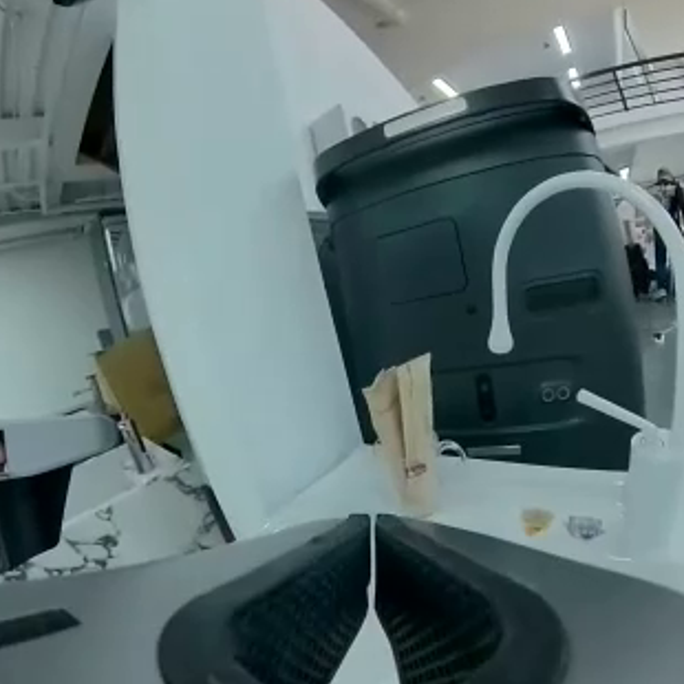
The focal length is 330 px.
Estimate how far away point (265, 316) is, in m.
0.51
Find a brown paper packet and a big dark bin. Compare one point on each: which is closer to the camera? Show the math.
Brown paper packet: pixel (409, 426), depth ≈ 35.4 cm
Big dark bin: pixel (466, 283), depth ≈ 52.1 cm
Depths: 35.4 < 52.1
Closer: brown paper packet
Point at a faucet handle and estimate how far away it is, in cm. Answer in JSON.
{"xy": [614, 413], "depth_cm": 25.5}
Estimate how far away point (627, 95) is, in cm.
326.5
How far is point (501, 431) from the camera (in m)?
0.56
